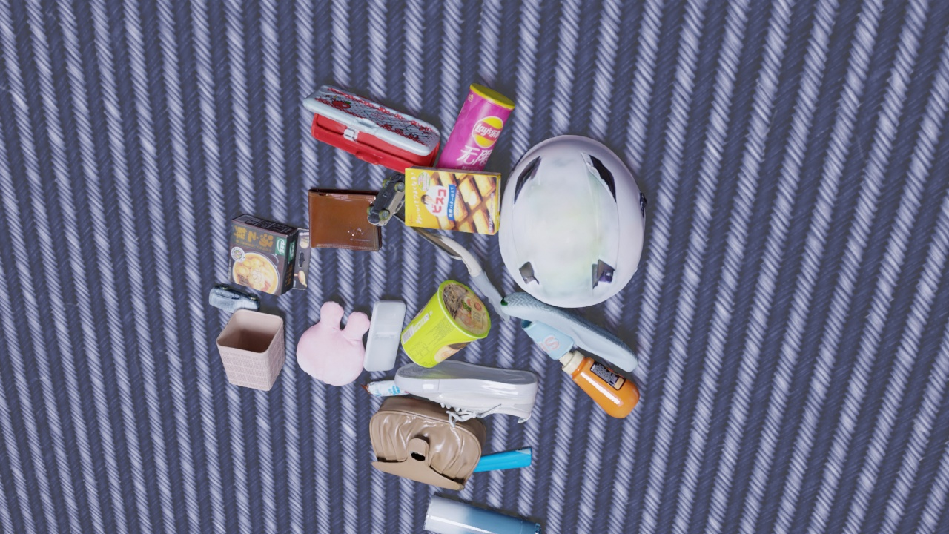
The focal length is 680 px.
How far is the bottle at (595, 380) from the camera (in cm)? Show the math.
Edge pixels: (568, 352), (632, 410)
True span parallel to the image plane ≈ 14.3 cm
Span in the image = √((632 − 568)² + (410 − 352)²) = 86 px
Depth = focal length × true span / span in the image = 680 × 14.3 / 86 = 113.1 cm
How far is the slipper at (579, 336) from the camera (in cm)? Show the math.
Edge pixels: (502, 301), (635, 368)
True span parallel to the image plane ≈ 23.7 cm
Span in the image = √((635 − 502)² + (368 − 301)²) = 149 px
Depth = focal length × true span / span in the image = 680 × 23.7 / 149 = 108.2 cm
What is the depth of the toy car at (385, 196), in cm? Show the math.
Edge pixels: (403, 174), (376, 225)
True span parallel to the image plane ≈ 9.1 cm
Span in the image = √((403 − 376)² + (225 − 174)²) = 58 px
Depth = focal length × true span / span in the image = 680 × 9.1 / 58 = 106.7 cm
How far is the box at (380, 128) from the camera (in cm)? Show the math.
Edge pixels: (303, 105), (437, 156)
True span parallel to the image plane ≈ 21.5 cm
Span in the image = √((437 − 303)² + (156 − 105)²) = 143 px
Depth = focal length × true span / span in the image = 680 × 21.5 / 143 = 102.2 cm
